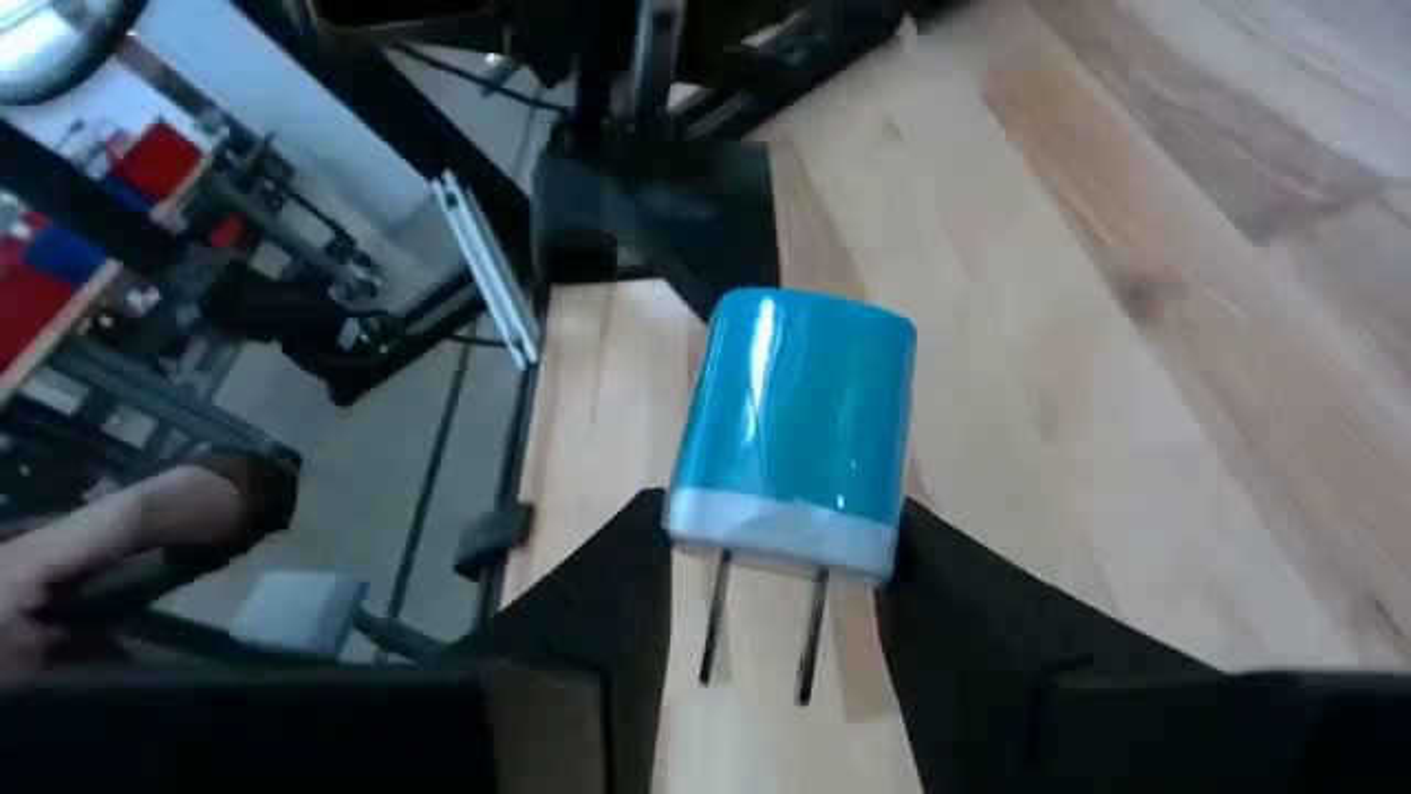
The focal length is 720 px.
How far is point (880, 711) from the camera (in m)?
0.23
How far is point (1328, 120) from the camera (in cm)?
25.1
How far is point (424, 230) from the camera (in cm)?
361.4
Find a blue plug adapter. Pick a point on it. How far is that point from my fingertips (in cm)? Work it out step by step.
Where the fingertips would meet: at (776, 523), depth ~ 10.9 cm
Blue plug adapter: at (799, 437), depth ~ 8.4 cm
Forward = object depth - fingertip depth = 8.4 - 10.9 = -2.5 cm
Right of the fingertips ~ 0.0 cm
Down from the fingertips ~ -1.4 cm
Distance = sqrt(forward**2 + right**2 + down**2) = sqrt((-2.5)**2 + 0.0**2 + (-1.4)**2) = 2.9 cm
